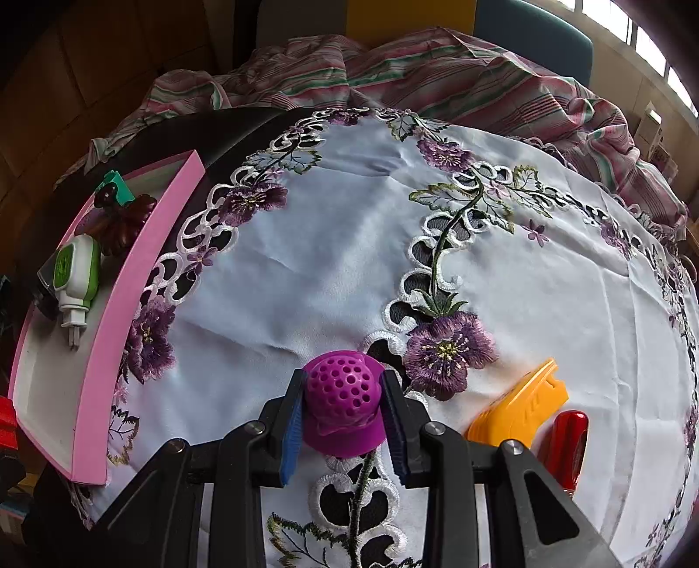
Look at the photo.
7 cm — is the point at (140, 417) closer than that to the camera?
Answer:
No
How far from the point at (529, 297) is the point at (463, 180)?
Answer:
Roughly 12.7 cm
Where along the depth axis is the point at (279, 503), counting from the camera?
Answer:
Roughly 10.5 cm
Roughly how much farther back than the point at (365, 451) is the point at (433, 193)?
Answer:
Roughly 9.1 cm
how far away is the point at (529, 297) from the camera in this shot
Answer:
Roughly 15.9 cm
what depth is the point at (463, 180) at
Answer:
Roughly 21.5 cm
